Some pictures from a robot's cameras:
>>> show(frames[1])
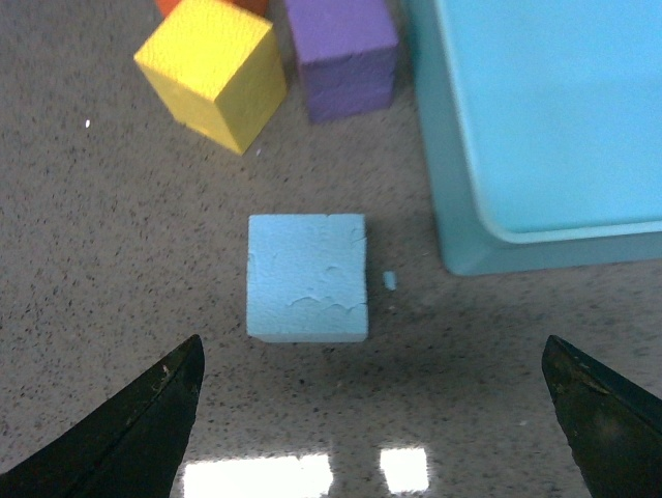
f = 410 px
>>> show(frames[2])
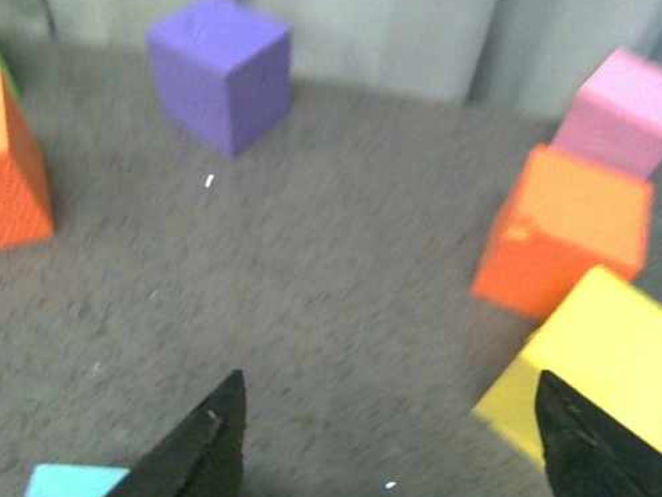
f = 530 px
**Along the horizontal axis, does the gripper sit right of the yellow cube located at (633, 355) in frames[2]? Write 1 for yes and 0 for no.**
0

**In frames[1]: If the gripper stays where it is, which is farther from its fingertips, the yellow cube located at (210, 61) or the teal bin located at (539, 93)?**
teal bin

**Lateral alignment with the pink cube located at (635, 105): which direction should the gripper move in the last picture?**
right

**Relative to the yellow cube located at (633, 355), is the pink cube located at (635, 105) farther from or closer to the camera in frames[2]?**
farther

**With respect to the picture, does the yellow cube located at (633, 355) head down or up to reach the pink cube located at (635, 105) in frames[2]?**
up

